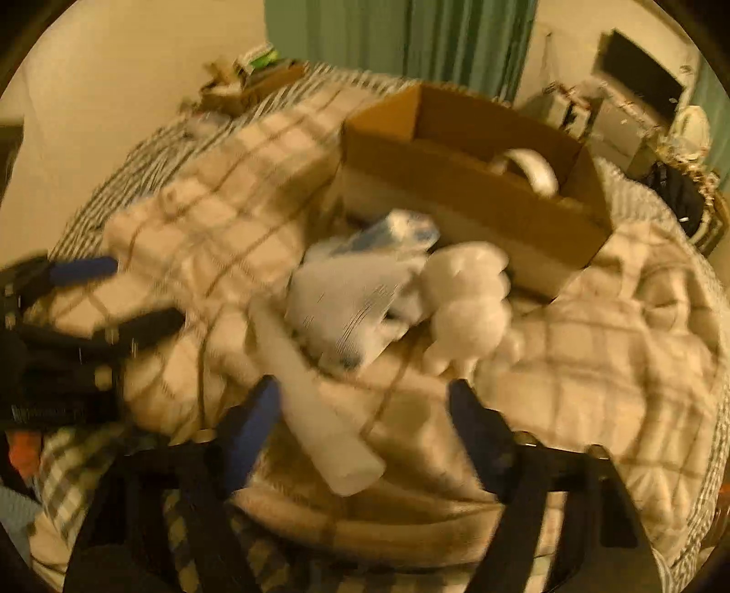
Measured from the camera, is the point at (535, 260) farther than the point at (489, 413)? yep
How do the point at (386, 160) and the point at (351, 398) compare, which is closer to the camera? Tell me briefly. Pretty sure it's the point at (351, 398).
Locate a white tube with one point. (319, 410)
